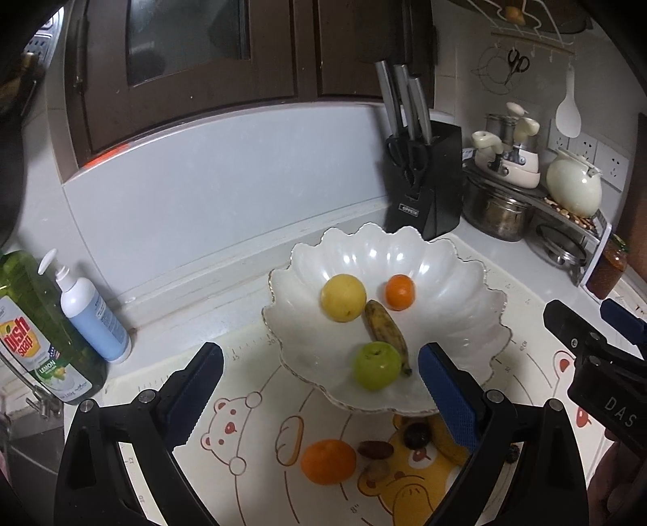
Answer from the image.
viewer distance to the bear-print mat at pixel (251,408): 23.1 centimetres.
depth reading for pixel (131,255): 27.2 centimetres.
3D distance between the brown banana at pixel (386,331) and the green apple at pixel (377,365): 5.4 centimetres.
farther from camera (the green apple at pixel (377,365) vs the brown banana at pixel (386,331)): The brown banana.
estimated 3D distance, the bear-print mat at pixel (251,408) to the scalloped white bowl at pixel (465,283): 31.2 centimetres.
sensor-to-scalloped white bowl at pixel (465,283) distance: 30.3 centimetres.
